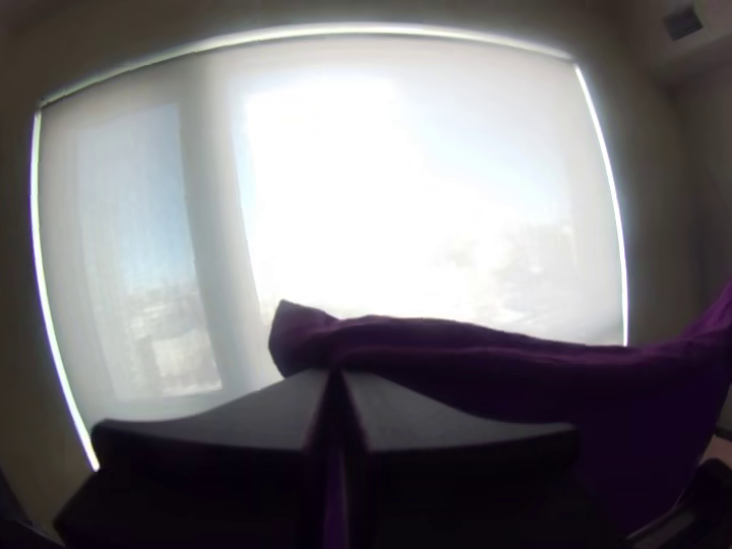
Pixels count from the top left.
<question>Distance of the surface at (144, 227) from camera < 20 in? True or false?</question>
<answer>false</answer>
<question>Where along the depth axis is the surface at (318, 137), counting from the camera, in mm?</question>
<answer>The camera is 849 mm from the surface at (318, 137).</answer>
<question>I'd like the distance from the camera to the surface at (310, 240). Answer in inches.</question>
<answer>33 in from the camera.</answer>
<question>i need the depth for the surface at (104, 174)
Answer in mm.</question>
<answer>Estimated at 728 mm.</answer>
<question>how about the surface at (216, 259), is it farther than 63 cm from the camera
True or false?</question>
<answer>true</answer>
